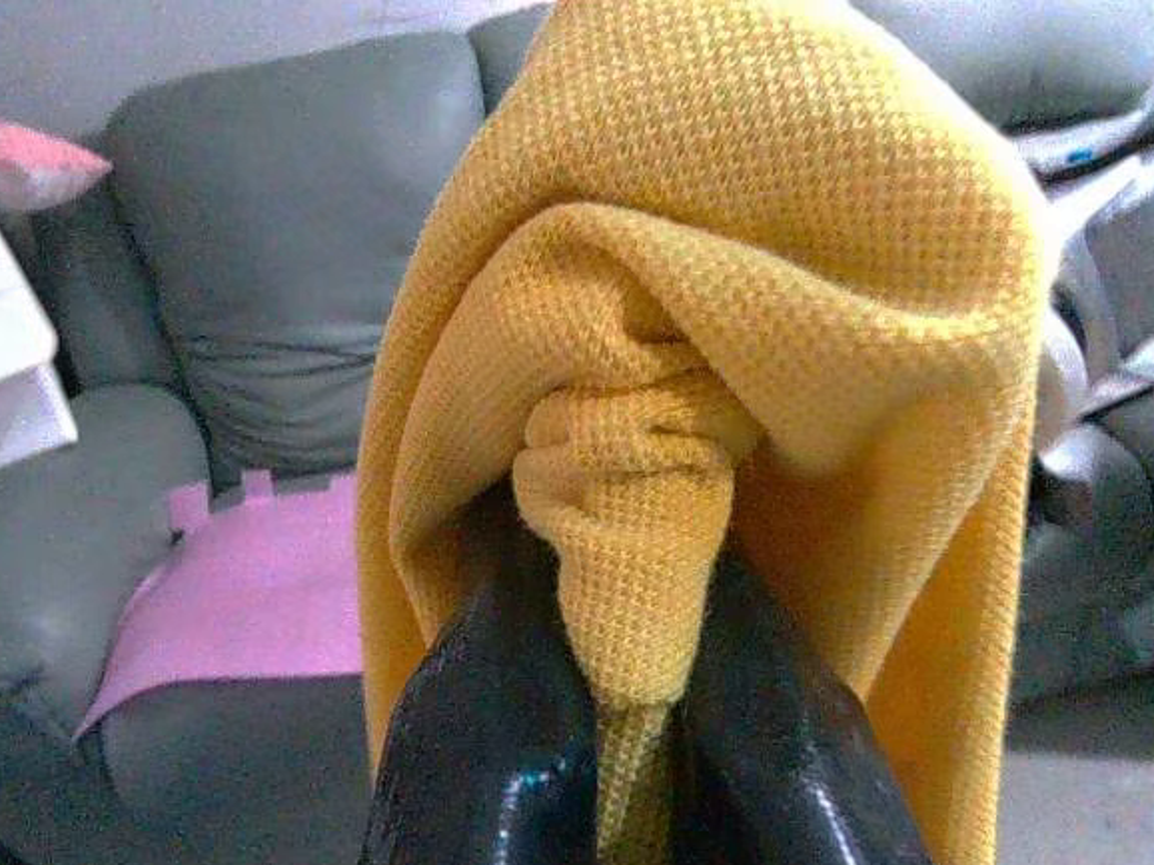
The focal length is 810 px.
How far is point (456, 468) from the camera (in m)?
0.080
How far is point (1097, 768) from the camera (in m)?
0.966
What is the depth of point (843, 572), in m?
0.077
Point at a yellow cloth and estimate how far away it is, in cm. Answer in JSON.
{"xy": [725, 288], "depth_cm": 6.2}
